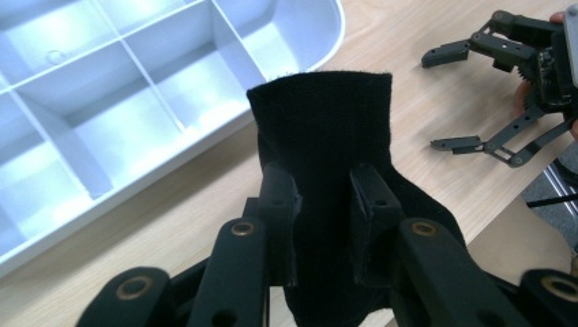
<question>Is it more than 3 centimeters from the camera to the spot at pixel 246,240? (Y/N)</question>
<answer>Y.</answer>
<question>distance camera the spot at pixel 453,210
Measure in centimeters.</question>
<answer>About 28.6 centimeters.</answer>
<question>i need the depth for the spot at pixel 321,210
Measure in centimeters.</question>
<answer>About 9.4 centimeters.</answer>
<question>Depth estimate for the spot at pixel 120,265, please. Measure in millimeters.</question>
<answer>About 209 millimeters.</answer>
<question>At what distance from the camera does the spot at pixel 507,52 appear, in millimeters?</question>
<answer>About 242 millimeters.</answer>
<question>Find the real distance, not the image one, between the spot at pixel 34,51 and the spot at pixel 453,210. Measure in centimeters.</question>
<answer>About 37.2 centimeters.</answer>
